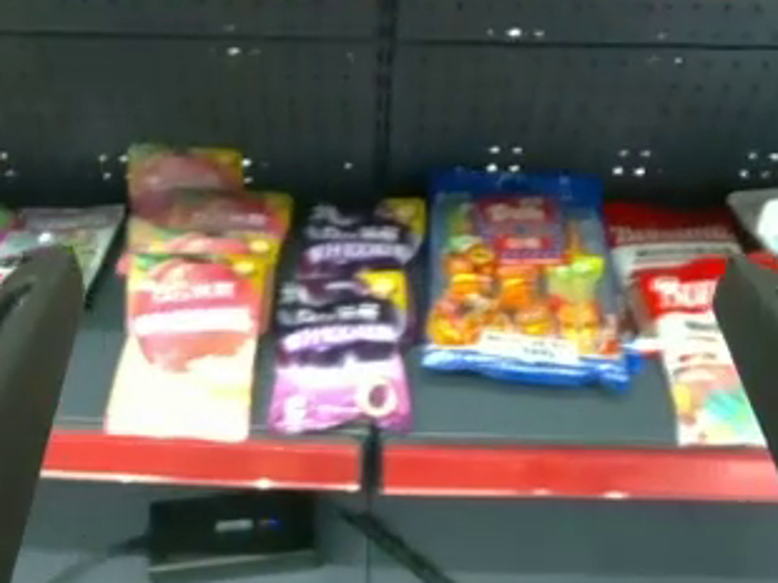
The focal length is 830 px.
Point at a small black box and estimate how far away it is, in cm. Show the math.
Position in the image: (232, 531)
Edges: (148, 543), (313, 528)
Apparent size = sqrt((313 - 148)**2 + (543 - 528)**2) = 166 px
Real size ~ 18.9 cm
Depth = focal length * real size / apparent size = 830 * 18.9 / 166 = 94.5 cm
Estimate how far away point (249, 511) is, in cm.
96.8
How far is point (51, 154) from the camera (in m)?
0.794
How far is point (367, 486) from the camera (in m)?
0.636
